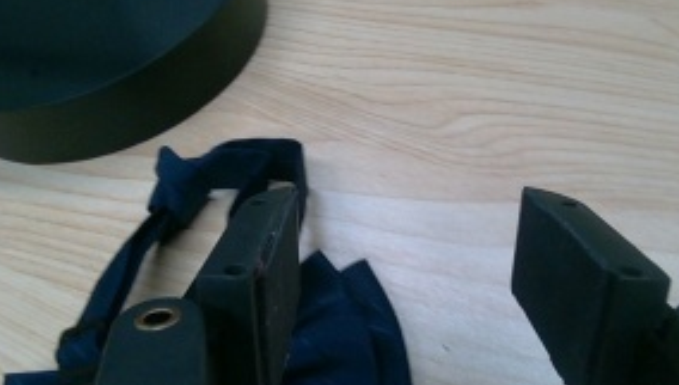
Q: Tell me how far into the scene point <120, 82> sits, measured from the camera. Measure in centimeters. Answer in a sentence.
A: From where the picture was taken, point <120, 82> is about 18.1 centimeters away.
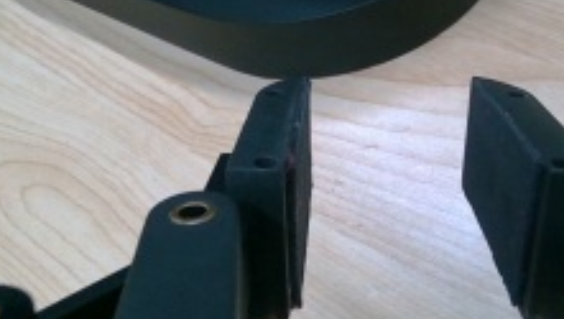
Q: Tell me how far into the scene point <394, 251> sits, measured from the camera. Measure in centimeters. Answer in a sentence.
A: From where the picture was taken, point <394, 251> is about 16.1 centimeters away.
